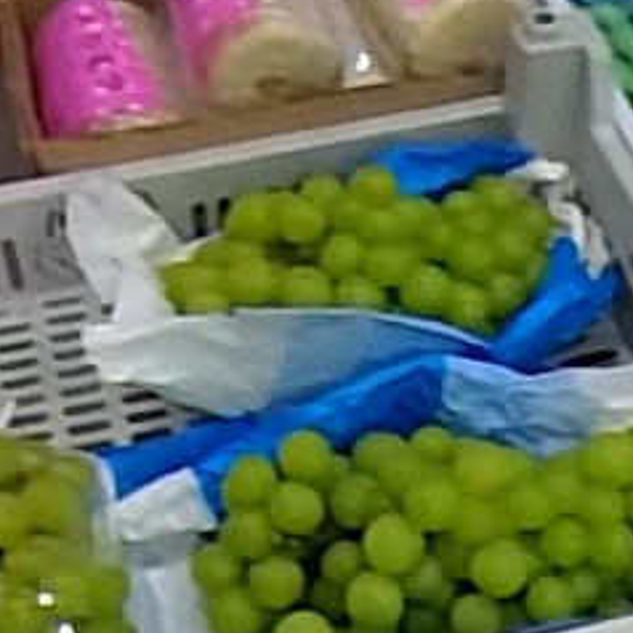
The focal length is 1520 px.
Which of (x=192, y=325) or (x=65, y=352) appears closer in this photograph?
(x=192, y=325)

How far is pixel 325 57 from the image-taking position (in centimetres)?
87.5

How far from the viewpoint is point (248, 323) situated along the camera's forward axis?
2.412 feet

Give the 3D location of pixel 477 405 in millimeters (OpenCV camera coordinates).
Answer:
(80, 44, 748)

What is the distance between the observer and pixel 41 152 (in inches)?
33.92

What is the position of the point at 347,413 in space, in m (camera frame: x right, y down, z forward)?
(0.015, 0.047, 0.731)

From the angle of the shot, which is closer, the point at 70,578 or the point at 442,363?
the point at 70,578

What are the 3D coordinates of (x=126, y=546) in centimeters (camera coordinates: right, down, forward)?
(-9.3, 11.2, 73.8)

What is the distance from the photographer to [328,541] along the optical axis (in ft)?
2.24

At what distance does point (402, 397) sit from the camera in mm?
747

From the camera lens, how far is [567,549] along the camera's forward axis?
2.154 ft

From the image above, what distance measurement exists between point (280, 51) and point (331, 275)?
0.16 m

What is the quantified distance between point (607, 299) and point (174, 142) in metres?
0.26

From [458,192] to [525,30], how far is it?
0.10 m

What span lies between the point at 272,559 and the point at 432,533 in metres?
0.08

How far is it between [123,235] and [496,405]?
0.22 meters

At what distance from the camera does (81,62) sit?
946 millimetres

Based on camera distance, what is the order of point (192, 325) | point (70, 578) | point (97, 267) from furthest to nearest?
point (97, 267) > point (192, 325) > point (70, 578)

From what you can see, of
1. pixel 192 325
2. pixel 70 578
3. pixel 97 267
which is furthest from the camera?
pixel 97 267

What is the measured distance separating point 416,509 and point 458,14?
0.35 metres

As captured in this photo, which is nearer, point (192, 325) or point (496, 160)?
point (192, 325)

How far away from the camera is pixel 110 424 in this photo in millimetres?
839

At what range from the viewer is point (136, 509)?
73.2cm
